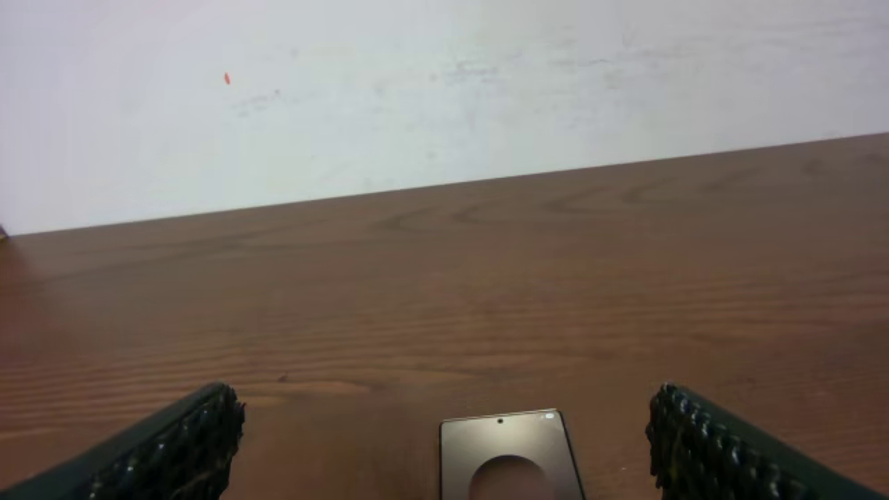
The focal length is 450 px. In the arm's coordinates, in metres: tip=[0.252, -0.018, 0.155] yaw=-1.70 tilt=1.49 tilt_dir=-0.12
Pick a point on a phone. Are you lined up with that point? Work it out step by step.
Phone: pixel (504, 452)
Going straight down, the gripper lands: below the picture
Gap right in the picture ~ 0.021 m
Gap up in the picture ~ 0.096 m
Picture right, in the arm's axes = (cos(yaw), sin(yaw)) = (cos(-1.70), sin(-1.70)) = (-0.129, -0.992)
Picture up, in the arm's axes = (-sin(yaw), cos(yaw)) = (0.992, -0.129)
Move = gap right * picture right + gap up * picture up = 0.021 * (-0.129, -0.992) + 0.096 * (0.992, -0.129) = (0.093, -0.033) m
Target = tip + move = (0.252, -0.018) + (0.093, -0.033) = (0.345, -0.051) m
Length of the move = sqrt(0.093**2 + (-0.033)**2) = 0.099 m
Lined up (within 0.02 m)? 0.099 >= 0.02, so no
